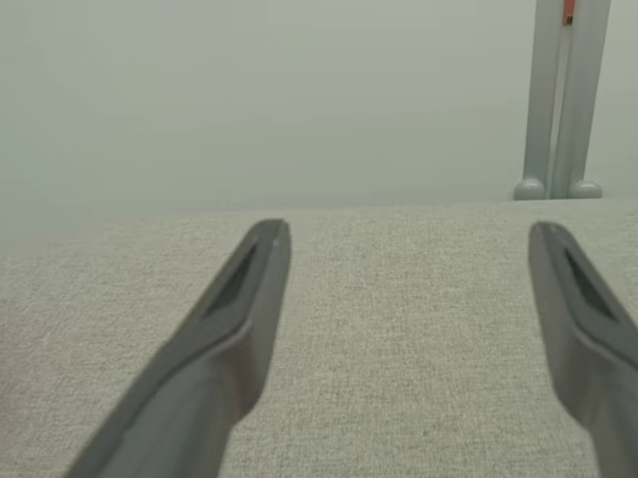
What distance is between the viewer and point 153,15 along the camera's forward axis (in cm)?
66.9

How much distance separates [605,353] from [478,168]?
682 mm

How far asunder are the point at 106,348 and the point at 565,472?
9.11 inches

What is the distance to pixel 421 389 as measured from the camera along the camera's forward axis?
0.889ft

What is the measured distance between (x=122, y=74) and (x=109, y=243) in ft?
1.140

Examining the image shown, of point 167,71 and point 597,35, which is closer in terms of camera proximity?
point 597,35

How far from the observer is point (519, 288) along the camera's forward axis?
1.073 ft

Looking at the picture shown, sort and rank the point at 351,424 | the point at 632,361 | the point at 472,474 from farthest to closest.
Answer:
the point at 351,424 → the point at 472,474 → the point at 632,361

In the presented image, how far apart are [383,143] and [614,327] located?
65.9cm

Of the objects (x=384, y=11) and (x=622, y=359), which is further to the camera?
(x=384, y=11)

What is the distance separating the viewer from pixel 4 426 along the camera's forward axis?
0.289 metres

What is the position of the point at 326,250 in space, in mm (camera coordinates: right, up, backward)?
(6, -7, -388)

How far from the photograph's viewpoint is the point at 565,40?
63.6 cm

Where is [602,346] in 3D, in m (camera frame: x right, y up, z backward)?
(0.038, -0.015, -0.077)

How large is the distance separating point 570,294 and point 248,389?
4.9 centimetres

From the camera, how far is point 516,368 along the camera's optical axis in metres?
0.274

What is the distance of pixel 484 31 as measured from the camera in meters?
0.642

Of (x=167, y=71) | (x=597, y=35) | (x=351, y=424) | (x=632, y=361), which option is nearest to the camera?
(x=632, y=361)

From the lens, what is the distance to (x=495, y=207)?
17.08 inches

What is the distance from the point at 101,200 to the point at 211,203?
14.1 cm

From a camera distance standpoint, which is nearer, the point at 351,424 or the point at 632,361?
the point at 632,361

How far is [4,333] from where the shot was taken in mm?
353

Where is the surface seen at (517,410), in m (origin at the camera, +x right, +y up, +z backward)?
(0.086, -0.074, -0.253)
